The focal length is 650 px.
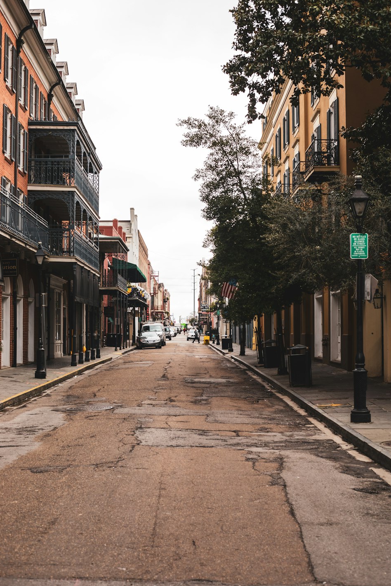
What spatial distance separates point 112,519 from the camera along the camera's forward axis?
5468mm

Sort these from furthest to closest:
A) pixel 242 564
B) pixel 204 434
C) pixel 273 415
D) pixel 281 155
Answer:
1. pixel 281 155
2. pixel 273 415
3. pixel 204 434
4. pixel 242 564

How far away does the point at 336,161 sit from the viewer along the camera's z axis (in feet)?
74.9

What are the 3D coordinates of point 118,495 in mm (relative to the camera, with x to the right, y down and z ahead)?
(-728, 1933, 6226)

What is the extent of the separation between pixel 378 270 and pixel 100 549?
1328 centimetres

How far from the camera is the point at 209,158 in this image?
2295 cm

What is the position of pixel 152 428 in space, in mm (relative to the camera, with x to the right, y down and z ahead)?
(-688, 2162, 10437)

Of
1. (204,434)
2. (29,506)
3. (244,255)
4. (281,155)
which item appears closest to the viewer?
(29,506)

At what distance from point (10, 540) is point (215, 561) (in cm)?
159

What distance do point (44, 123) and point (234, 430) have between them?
20211mm

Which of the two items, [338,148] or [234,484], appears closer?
[234,484]

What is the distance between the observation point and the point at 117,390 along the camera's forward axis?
55.1ft

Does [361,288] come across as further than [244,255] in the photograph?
No

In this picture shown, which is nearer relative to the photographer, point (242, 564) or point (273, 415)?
point (242, 564)

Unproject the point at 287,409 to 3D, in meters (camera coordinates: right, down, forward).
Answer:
(1.90, 2.42, 13.51)

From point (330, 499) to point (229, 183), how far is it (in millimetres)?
17626

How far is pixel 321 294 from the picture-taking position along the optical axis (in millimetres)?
27369

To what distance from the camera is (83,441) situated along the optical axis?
9.32 metres

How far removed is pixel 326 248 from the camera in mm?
16180

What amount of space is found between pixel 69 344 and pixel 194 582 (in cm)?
3244

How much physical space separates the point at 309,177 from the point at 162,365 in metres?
9.92

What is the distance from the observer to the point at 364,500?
6293 mm

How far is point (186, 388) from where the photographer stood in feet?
57.3
